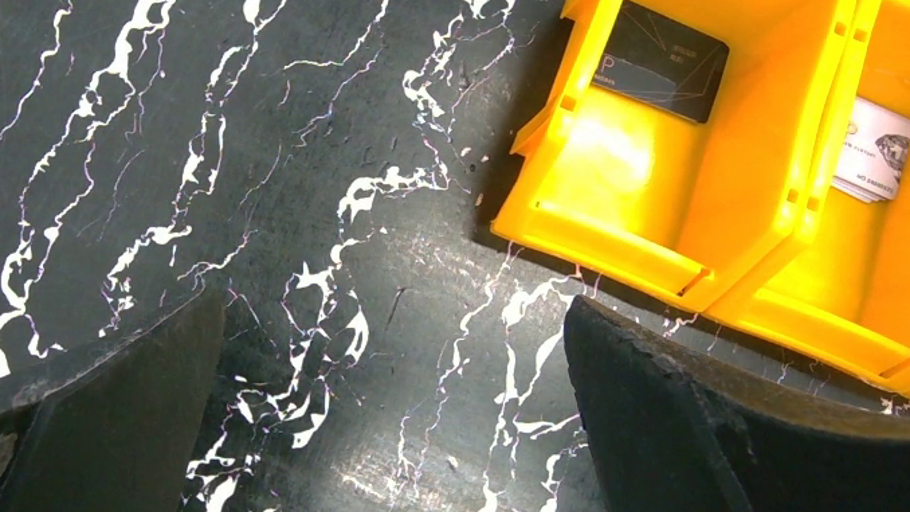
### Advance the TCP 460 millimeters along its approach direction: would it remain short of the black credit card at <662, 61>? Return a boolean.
False

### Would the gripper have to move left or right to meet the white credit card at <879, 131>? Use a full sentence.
The lateral correction needed for the white credit card at <879, 131> is to the right.

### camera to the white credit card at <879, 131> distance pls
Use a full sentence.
The white credit card at <879, 131> appears at a camera distance of 348 millimeters.

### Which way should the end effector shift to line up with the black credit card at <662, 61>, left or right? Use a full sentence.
With the gripper as reference, the black credit card at <662, 61> sits to the right.

